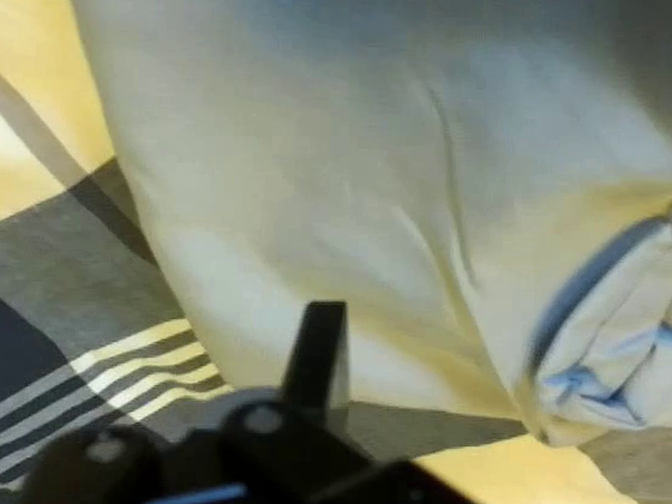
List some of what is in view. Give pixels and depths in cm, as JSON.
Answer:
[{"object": "t-shirt", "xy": [311, 168], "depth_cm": 23.6}]

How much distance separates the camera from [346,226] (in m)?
0.241

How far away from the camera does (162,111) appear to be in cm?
23.4

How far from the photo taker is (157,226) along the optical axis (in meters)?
0.255

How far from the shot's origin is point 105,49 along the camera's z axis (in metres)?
0.225

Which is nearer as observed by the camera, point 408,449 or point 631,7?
point 631,7

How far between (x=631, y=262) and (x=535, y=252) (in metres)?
0.024

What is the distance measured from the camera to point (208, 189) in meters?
0.246

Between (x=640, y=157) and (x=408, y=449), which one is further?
(x=408, y=449)

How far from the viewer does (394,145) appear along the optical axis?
22.3 cm

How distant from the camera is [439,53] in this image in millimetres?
205

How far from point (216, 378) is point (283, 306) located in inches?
3.28

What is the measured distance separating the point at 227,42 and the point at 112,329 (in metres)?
0.145

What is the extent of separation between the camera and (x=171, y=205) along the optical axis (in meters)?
0.250

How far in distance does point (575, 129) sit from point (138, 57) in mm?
109

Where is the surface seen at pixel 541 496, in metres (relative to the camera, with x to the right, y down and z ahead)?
(0.078, 0.092, 0.327)

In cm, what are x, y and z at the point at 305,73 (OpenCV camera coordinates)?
(-0.7, -4.4, 22.1)

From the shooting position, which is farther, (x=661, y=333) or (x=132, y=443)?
(x=661, y=333)
